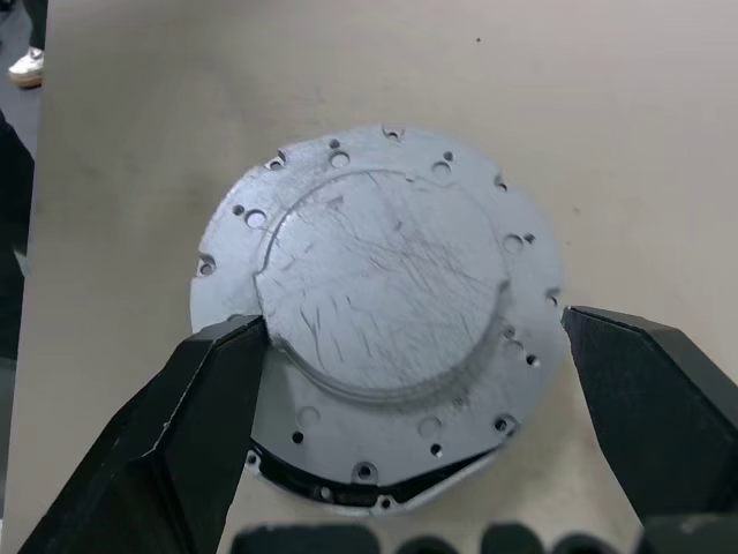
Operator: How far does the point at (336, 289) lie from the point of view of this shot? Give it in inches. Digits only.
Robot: 4
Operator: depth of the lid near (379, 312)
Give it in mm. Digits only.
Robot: 97
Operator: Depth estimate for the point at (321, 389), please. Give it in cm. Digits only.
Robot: 10
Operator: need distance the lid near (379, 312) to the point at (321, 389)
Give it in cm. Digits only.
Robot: 2
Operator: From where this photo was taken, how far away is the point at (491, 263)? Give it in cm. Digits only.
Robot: 10
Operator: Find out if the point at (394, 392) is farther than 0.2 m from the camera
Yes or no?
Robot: No.
